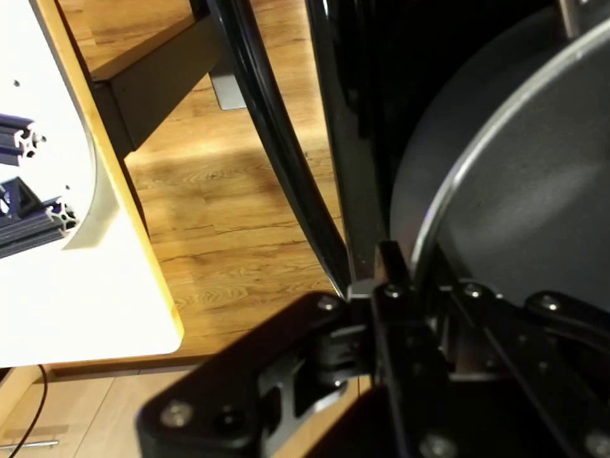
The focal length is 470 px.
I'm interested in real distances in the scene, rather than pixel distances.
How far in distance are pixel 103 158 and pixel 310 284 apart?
1134 mm

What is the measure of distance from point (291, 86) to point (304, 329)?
42.17 inches

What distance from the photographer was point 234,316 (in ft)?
5.08

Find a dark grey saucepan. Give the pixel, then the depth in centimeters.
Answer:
(584, 198), 21.7 centimeters

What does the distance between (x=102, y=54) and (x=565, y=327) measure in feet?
3.96

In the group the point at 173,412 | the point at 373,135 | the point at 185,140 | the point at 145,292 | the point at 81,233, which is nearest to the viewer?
the point at 173,412

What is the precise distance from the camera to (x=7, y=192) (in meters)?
0.37

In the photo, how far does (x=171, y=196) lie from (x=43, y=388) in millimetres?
906

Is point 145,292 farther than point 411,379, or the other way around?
point 145,292

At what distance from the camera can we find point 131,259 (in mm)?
414

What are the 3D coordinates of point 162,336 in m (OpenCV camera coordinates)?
(-0.138, 0.105, 0.459)

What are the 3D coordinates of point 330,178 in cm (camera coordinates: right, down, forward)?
(7.0, -13.6, 124.7)

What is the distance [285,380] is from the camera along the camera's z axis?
101 millimetres

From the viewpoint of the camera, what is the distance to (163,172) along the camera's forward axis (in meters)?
1.27

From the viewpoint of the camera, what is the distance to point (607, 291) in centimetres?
23.0

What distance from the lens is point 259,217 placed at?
52.32 inches

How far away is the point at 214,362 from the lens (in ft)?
0.33

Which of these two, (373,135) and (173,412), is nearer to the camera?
(173,412)
